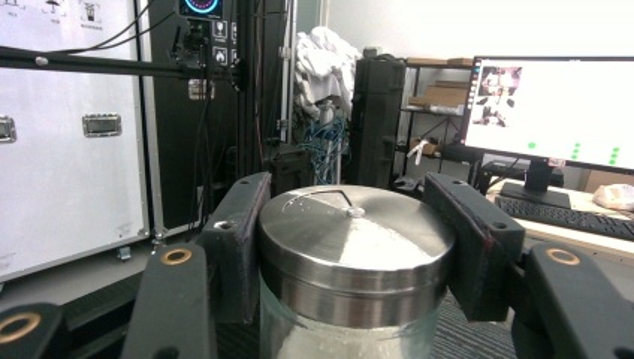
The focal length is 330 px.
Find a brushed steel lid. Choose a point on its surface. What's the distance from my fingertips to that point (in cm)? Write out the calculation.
Where the fingertips would meet: pixel (342, 197), depth ≈ 11.2 cm
Brushed steel lid: pixel (355, 243), depth ≈ 7.4 cm
Ahead = object depth - fingertip depth = 7.4 - 11.2 = -3.8 cm
Right of the fingertips ≈ 0.0 cm
Down from the fingertips ≈ 0.8 cm
Straight-line distance = sqrt(ahead^2 + right^2 + down^2) = sqrt((-3.8)^2 + 0.0^2 + 0.8^2) = 3.9 cm
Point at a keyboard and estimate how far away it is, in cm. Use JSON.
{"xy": [588, 222], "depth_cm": 99.3}
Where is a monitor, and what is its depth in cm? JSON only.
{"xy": [549, 115], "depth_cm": 111.8}
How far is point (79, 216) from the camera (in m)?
1.523
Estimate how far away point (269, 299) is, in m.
0.079
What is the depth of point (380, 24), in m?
3.004
